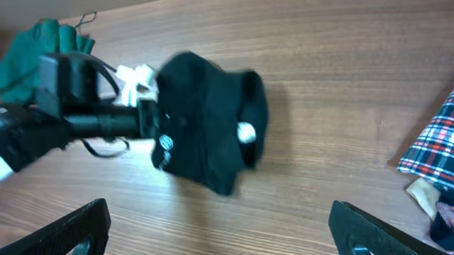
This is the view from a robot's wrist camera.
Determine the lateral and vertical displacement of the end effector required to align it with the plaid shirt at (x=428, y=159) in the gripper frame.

Shift 27.6 centimeters right and 9.8 centimeters down.

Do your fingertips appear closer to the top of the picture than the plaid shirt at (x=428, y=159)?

No.

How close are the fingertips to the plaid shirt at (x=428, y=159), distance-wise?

35.1 centimeters, roughly.

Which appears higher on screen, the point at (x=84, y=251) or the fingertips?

In the image, the fingertips appear higher than the point at (x=84, y=251).

